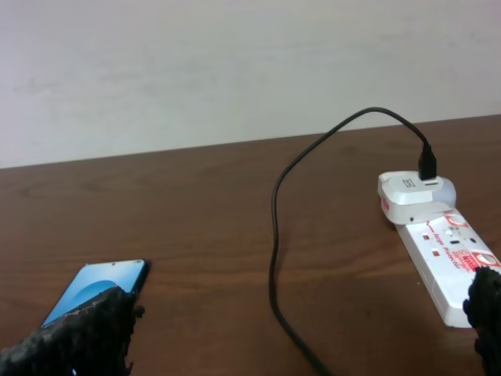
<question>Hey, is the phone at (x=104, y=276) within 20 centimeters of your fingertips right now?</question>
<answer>no</answer>
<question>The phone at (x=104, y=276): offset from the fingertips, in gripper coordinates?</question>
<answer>The TCP reaches the phone at (x=104, y=276) after a tool-frame translation of 18.9 centimeters to the left, 15.6 centimeters down and 20.3 centimeters forward.</answer>
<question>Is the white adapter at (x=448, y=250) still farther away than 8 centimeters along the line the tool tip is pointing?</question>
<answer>yes</answer>
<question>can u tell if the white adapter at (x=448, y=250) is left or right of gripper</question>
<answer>I'm going with right.</answer>
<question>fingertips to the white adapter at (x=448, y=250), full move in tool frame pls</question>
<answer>Go 14.1 centimeters to the right, 10.5 centimeters down and 17.9 centimeters forward.</answer>
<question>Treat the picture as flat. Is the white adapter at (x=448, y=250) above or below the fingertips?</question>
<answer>In the picture, the white adapter at (x=448, y=250) is above the fingertips.</answer>
